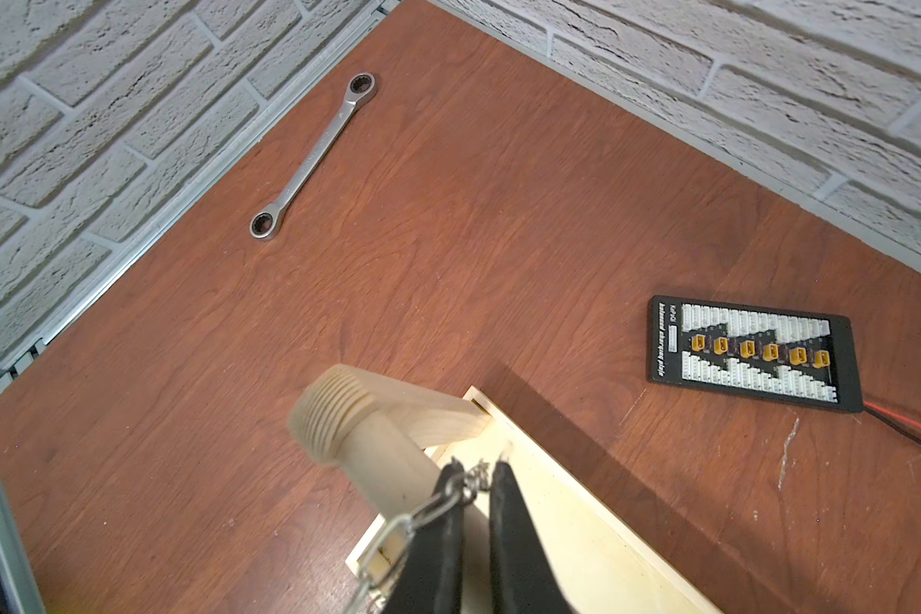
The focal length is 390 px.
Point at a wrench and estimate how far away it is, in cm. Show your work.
Pixel: (361, 88)
Edges: (256, 238), (371, 75)
Apparent size = √((371 − 256)² + (238 − 75)²) = 199 px
Physical size ≈ 22.6 cm
Distance from the camera = focal length × physical size ÷ apparent size = 390 × 22.6 ÷ 199 = 44.3 cm
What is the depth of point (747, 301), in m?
0.330
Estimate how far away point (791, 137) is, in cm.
32.3
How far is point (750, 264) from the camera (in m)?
0.340
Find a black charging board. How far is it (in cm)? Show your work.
Pixel: (771, 354)
Edges: (750, 397), (762, 307)
Apparent size = √((762 − 750)² + (397 − 307)²) = 91 px
Physical size ≈ 6.8 cm
Distance from the camera = focal length × physical size ÷ apparent size = 390 × 6.8 ÷ 91 = 29.1 cm
